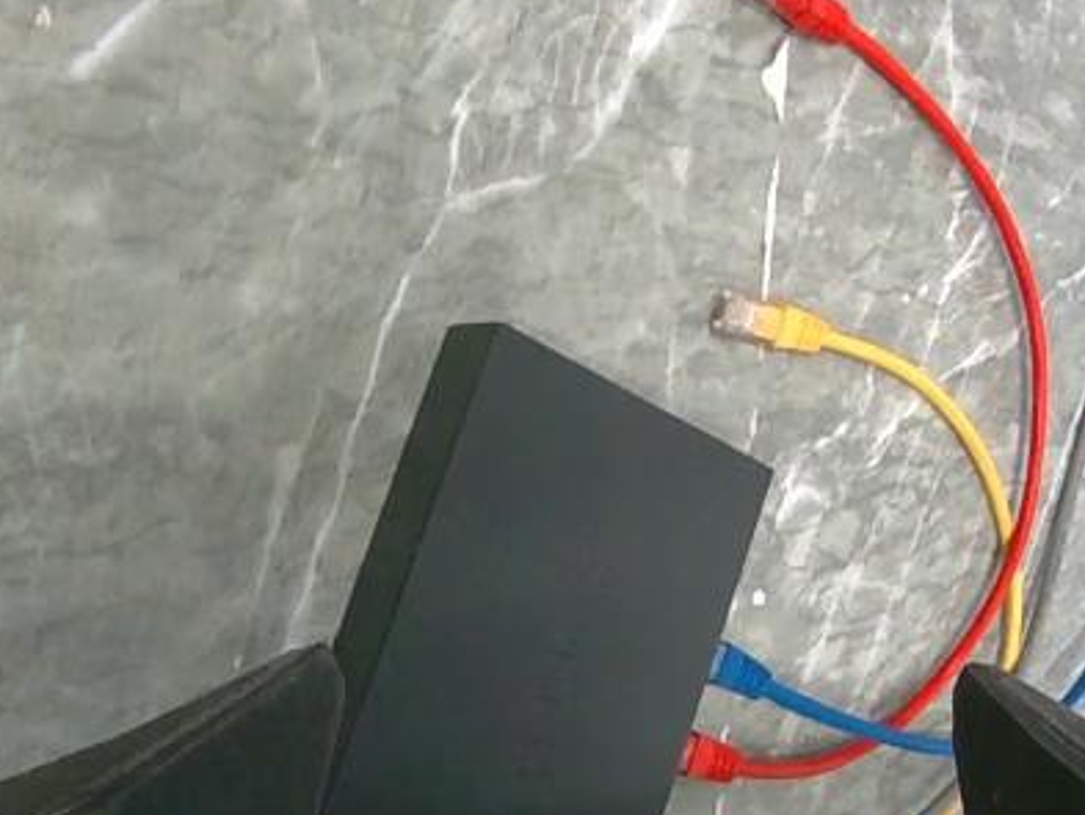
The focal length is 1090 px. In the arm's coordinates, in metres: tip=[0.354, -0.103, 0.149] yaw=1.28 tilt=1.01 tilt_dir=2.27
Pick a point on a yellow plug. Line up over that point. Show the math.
Yellow plug: at (777, 324)
Going straight down, the gripper lands at: (279, 582)
Error right in the picture: about 0.147 m
Error up in the picture: about 0.069 m
Picture right, in the arm's axes = (cos(yaw), sin(yaw)) = (cos(1.28), sin(1.28)) = (0.287, 0.958)
Picture up, in the arm's axes = (-sin(yaw), cos(yaw)) = (-0.958, 0.287)
Move = error right * picture right + error up * picture up = 0.147 * (0.287, 0.958) + 0.069 * (-0.958, 0.287) = (-0.024, 0.161) m
New position = tip + move = (0.354, -0.103) + (-0.024, 0.161) = (0.330, 0.058) m
Distance to move = sqrt((-0.024)^2 + 0.161^2) = 0.163 m
Lined up before moving (within 0.02 m)? 0.163 >= 0.02, so no
